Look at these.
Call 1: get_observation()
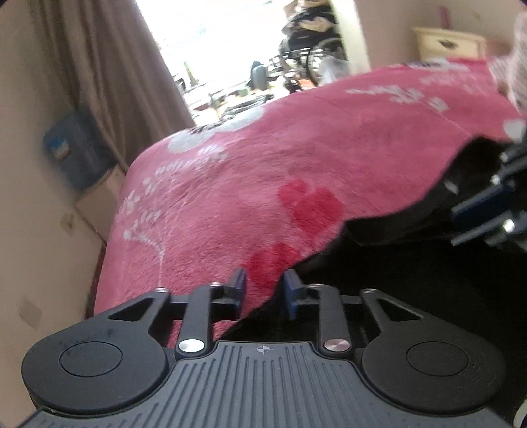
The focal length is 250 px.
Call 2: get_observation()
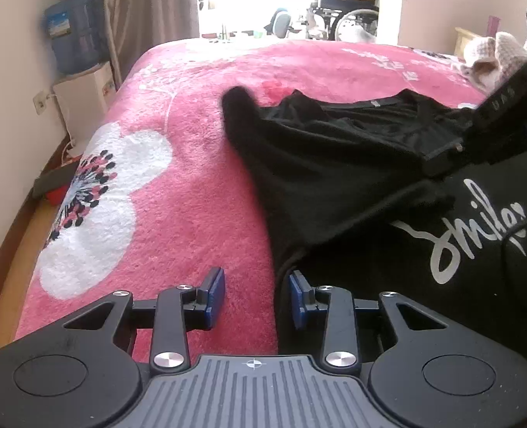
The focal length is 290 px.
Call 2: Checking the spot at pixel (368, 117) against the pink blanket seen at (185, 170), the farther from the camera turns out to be the spot at pixel (368, 117).
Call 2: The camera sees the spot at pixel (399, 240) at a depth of 18.7 cm.
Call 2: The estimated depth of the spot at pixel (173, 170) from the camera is 25.4 cm.
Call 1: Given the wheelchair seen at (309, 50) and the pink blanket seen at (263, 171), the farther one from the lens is the wheelchair.
